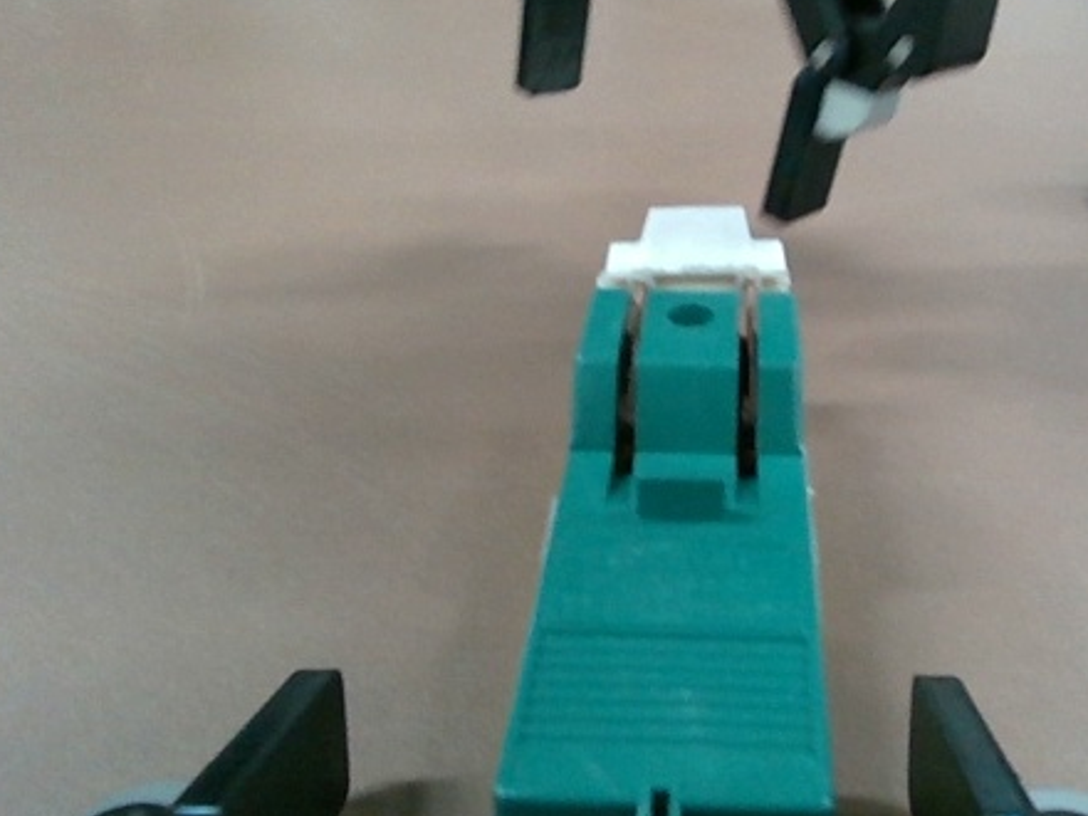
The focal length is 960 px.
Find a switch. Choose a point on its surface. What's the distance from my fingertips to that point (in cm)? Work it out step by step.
Where the fingertips would meet: pixel (627, 729), depth ≈ 16.4 cm
Switch: pixel (676, 607), depth ≈ 14.3 cm
Ahead = object depth - fingertip depth = 14.3 - 16.4 = -2.1 cm
Right of the fingertips ≈ 0.9 cm
Down from the fingertips ≈ -2.6 cm
Distance = √(ahead² + right² + down²) = √((-2.1)² + 0.9² + (-2.6)²) = 3.5 cm
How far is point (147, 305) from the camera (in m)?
0.282
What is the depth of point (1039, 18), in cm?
57.5
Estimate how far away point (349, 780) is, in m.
0.152
